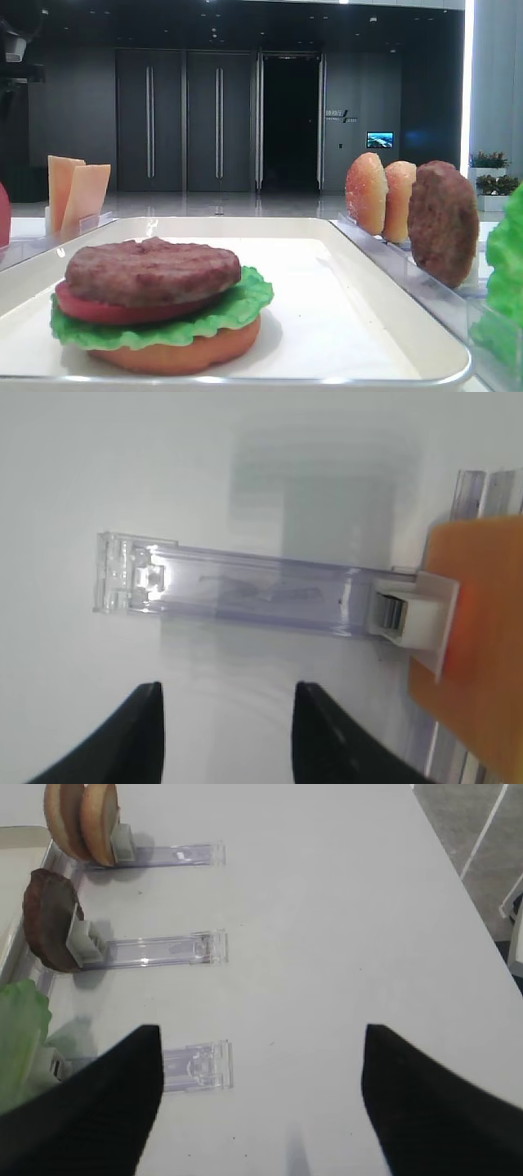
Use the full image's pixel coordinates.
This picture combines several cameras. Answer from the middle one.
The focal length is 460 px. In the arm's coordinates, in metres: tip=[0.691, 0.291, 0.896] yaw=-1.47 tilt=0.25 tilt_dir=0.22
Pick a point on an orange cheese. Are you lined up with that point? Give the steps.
Orange cheese: pixel (477, 635)
Going straight down, the gripper lands at: (232, 625)
Gap right in the image ≈ 0.085 m
Gap up in the image ≈ 0.008 m, ignoring height (the point only appears below the landing spot because of the viewpoint)
Image right, in the arm's axes = (cos(yaw), sin(yaw)) = (cos(-1.47), sin(-1.47)) = (0.101, -0.995)
Image up, in the arm's axes = (-sin(yaw), cos(yaw)) = (0.995, 0.101)
Move = gap right × image right + gap up × image up = 0.085 × (0.101, -0.995) + 0.008 × (0.995, 0.101) = (0.017, -0.084) m
Target = tip + move = (0.691, 0.291) + (0.017, -0.084) = (0.708, 0.207) m
Distance to move = √(0.017² + (-0.084)²) = 0.086 m
Lined up (within 0.02 m)? 0.086 ≥ 0.02, so no
